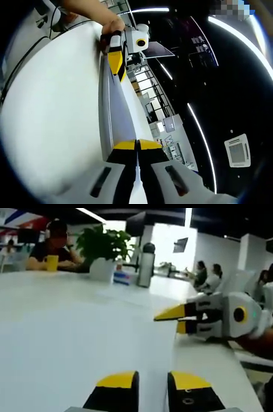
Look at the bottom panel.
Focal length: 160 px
Q: For the yellow cup at 52,263 and pixel 51,331, whose distance to the camera is larger?
A: The yellow cup at 52,263
Q: how far the dark flask at 145,265 from the potted plant at 102,250
Give it in cm.
A: 23.8 centimetres
Q: Does pixel 53,362 appear deeper in the image than the potted plant at 102,250? Reply YES or NO.
A: NO
Q: What is the distance between the single white sheet at 53,370 and the yellow cup at 52,263, measured point to point? Give it in cm.
A: 109.3 centimetres
Q: What's the depth of pixel 45,224 in this frame? Give it in cm.
A: 415.5 centimetres
Q: Guess how far the dark flask at 145,265 is from the lens. Give it in cm.
A: 78.9 centimetres
Q: Can you measure pixel 17,313 to pixel 35,328? Give it in cm.
A: 8.6 centimetres
